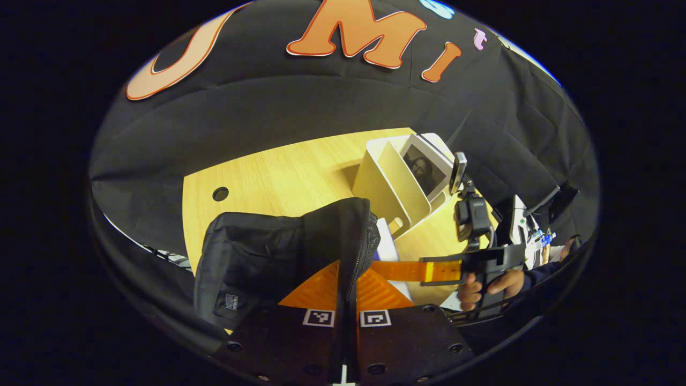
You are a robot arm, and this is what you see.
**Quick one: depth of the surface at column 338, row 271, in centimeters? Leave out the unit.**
11.5

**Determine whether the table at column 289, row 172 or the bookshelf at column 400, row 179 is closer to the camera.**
bookshelf

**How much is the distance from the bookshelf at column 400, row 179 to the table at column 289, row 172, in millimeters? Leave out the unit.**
360

